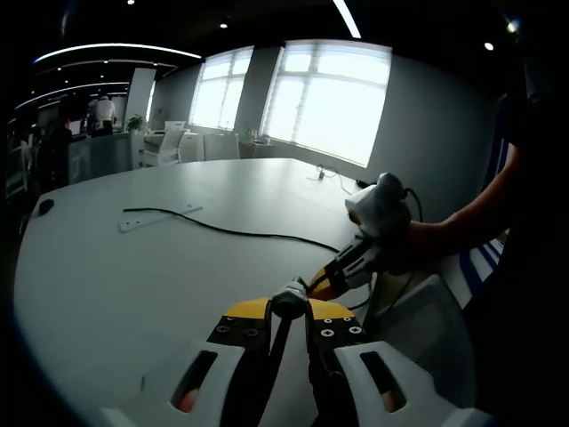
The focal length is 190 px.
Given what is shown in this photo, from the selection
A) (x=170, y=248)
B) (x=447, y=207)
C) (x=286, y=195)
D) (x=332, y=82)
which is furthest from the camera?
(x=332, y=82)

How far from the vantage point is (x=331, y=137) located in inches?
97.63

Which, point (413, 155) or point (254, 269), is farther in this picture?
point (413, 155)

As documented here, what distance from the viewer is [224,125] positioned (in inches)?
139.40

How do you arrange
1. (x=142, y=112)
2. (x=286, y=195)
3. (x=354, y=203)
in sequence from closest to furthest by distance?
(x=354, y=203) < (x=286, y=195) < (x=142, y=112)

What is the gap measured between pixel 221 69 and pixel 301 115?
2.724 metres

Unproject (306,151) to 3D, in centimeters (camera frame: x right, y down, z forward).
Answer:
(27.0, -93.4, 263.0)

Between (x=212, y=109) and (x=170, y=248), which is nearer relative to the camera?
(x=170, y=248)

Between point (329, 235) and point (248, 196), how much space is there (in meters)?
0.377

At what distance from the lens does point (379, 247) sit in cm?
22.2

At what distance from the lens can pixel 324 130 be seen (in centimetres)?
249.8

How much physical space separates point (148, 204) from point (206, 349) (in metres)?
0.660

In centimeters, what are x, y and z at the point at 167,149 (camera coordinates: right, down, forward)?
(-175.3, -97.4, 222.1)

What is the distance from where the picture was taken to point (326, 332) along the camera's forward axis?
0.074 m

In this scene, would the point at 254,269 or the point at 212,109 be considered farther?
the point at 212,109

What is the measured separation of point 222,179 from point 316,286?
32.28 inches

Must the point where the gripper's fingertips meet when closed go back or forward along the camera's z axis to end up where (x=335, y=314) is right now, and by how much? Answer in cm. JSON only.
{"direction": "back", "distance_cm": 2.7}

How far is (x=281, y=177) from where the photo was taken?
48.09 inches

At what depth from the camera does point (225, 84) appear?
3.325 m

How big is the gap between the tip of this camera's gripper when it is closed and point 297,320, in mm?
226

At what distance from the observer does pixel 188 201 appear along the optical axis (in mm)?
614

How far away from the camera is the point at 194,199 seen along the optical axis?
0.644m

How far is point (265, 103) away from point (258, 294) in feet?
10.793

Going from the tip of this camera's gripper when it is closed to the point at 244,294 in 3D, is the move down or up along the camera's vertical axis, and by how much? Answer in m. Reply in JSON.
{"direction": "down", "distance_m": 0.093}

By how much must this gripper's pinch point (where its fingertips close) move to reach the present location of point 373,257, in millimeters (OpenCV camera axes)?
(108, -5, 106)

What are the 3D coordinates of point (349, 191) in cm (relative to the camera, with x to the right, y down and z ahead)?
(46.3, -18.0, 134.7)

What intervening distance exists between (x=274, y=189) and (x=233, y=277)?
0.655 metres
